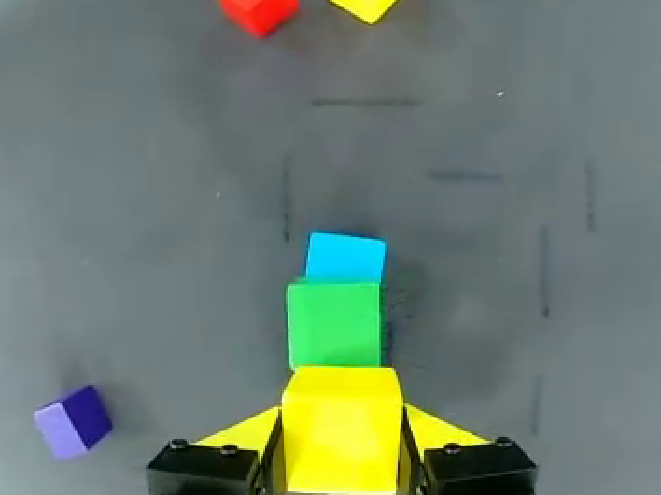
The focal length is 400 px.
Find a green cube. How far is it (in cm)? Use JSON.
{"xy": [333, 318], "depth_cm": 12.6}
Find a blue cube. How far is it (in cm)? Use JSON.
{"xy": [337, 258], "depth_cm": 15.4}
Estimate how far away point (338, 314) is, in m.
0.126
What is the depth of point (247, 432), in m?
0.087
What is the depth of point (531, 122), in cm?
18.3
